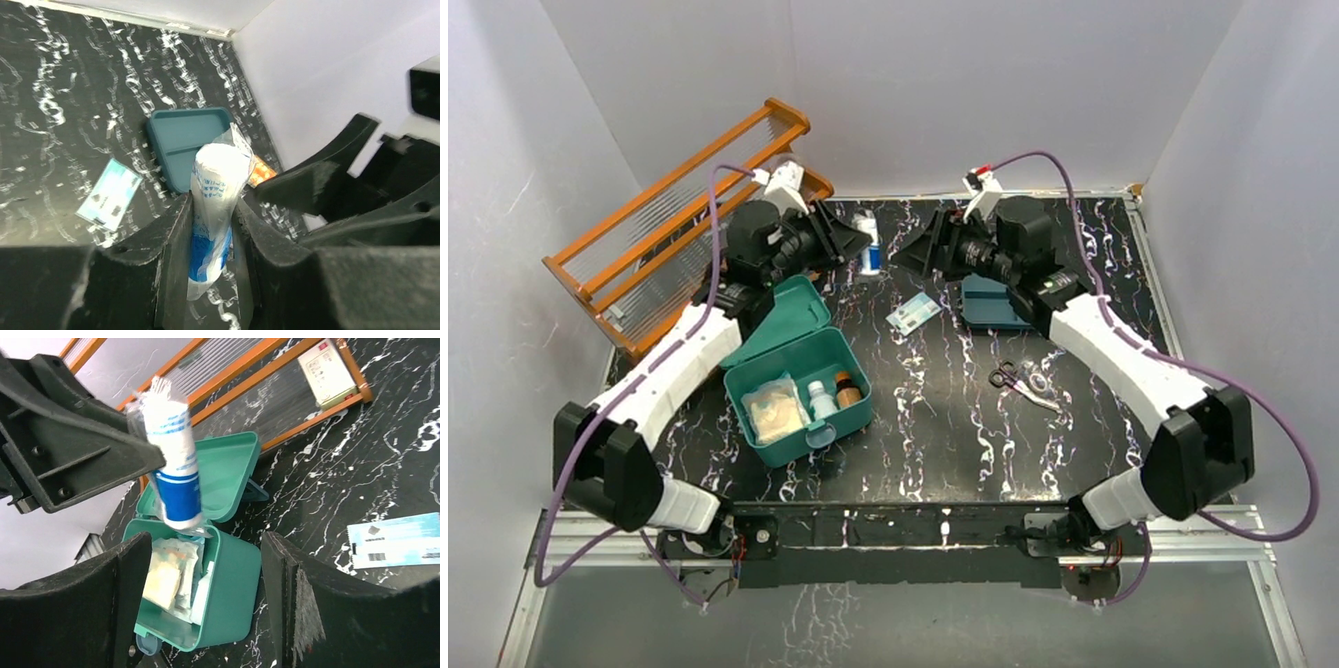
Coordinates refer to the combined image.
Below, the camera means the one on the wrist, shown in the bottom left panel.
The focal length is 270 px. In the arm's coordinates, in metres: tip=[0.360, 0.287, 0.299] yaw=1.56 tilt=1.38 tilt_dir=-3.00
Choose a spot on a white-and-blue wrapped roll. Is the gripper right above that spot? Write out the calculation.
White-and-blue wrapped roll: at (172, 469)
Going straight down, the gripper lands at: (341, 591)
Offset right in the picture ≈ -0.016 m
Offset up in the picture ≈ 0.044 m
Picture right, in the arm's axes = (cos(yaw), sin(yaw)) = (cos(1.56), sin(1.56)) = (0.011, 1.000)
Picture up, in the arm's axes = (-sin(yaw), cos(yaw)) = (-1.000, 0.011)
Move = offset right × picture right + offset up × picture up = -0.016 × (0.011, 1.000) + 0.044 × (-1.000, 0.011) = (-0.044, -0.016) m
New position = tip + move = (0.360, 0.287) + (-0.044, -0.016) = (0.316, 0.271) m
Length of the move = √((-0.044)² + (-0.016)²) = 0.047 m
Lined up (within 0.02 m)? 0.047 ≥ 0.02, so no
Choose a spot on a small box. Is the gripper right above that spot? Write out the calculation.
Small box: at (327, 369)
Going straight down, the gripper lands at: (341, 591)
Offset right in the picture ≈ 0.057 m (measured parallel to the ground, though from here the point appears left of the landing spot)
Offset up in the picture ≈ 0.323 m
Picture right, in the arm's axes = (cos(yaw), sin(yaw)) = (cos(1.56), sin(1.56)) = (0.011, 1.000)
Picture up, in the arm's axes = (-sin(yaw), cos(yaw)) = (-1.000, 0.011)
Move = offset right × picture right + offset up × picture up = 0.057 × (0.011, 1.000) + 0.323 × (-1.000, 0.011) = (-0.322, 0.061) m
New position = tip + move = (0.360, 0.287) + (-0.322, 0.061) = (0.038, 0.348) m
Length of the move = √((-0.322)² + 0.061²) = 0.328 m
Lined up (within 0.02 m)? 0.328 ≥ 0.02, so no
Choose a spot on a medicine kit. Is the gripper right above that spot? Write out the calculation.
Medicine kit: at (233, 599)
Going straight down, the gripper lands at: (341, 591)
Offset right in the picture ≈ -0.126 m
Offset up in the picture ≈ -0.005 m
Picture right, in the arm's axes = (cos(yaw), sin(yaw)) = (cos(1.56), sin(1.56)) = (0.011, 1.000)
Picture up, in the arm's axes = (-sin(yaw), cos(yaw)) = (-1.000, 0.011)
Move = offset right × picture right + offset up × picture up = -0.126 × (0.011, 1.000) + (-0.005) × (-1.000, 0.011) = (0.004, -0.126) m
New position = tip + move = (0.360, 0.287) + (0.004, -0.126) = (0.364, 0.161) m
Length of the move = √(0.004² + (-0.126)²) = 0.126 m
Lined up (within 0.02 m)? 0.126 ≥ 0.02, so no
